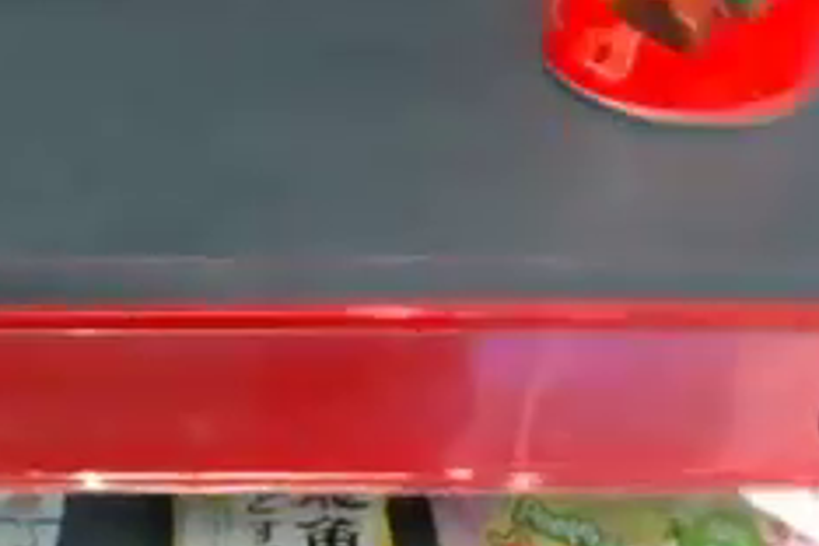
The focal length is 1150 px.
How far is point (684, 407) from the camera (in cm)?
24.8
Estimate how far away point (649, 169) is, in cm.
26.2
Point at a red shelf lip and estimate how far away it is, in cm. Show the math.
Location: (397, 397)
Endpoints: (281, 311), (282, 486)
Span in pixels = √((282 - 281)² + (486 - 311)²) = 175 px
True span ≈ 4.0 cm
Depth = focal length · true span / span in pixels = 1150 · 4.0 / 175 = 26.3 cm
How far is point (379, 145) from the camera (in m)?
0.272
